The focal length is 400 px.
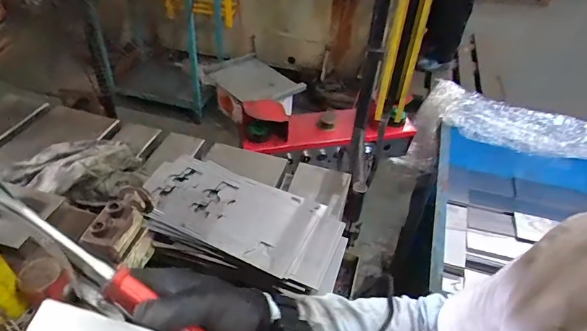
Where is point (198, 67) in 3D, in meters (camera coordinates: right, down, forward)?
(-0.619, -0.642, 2.647)

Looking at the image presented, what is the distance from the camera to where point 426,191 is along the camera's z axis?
1558 millimetres

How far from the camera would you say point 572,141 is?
4.873 feet

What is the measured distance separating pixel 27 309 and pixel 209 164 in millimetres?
343

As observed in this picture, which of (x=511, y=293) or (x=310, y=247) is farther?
(x=310, y=247)

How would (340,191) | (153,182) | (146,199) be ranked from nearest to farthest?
(146,199) < (153,182) < (340,191)

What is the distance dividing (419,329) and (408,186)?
1258mm

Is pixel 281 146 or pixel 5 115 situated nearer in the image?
pixel 5 115

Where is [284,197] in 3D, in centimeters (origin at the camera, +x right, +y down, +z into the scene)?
(-1.5, 5.1, 65.6)

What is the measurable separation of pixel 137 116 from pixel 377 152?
5.627 feet

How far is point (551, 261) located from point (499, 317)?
0.055 metres

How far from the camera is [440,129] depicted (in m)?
1.552

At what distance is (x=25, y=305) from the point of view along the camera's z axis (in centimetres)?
41.6

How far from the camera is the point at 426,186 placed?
1.554m

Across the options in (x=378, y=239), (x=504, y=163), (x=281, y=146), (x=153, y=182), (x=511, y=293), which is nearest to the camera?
(x=511, y=293)

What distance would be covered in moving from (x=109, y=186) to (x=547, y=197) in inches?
64.47

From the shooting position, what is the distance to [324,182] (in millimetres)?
765

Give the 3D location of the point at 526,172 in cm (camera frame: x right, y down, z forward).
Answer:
(94.2, 2.8, 163.7)

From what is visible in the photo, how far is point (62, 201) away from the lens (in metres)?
0.507

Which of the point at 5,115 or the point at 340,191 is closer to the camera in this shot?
the point at 340,191

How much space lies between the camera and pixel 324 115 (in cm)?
130.3

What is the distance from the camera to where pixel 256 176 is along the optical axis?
808 mm

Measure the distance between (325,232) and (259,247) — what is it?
0.108m
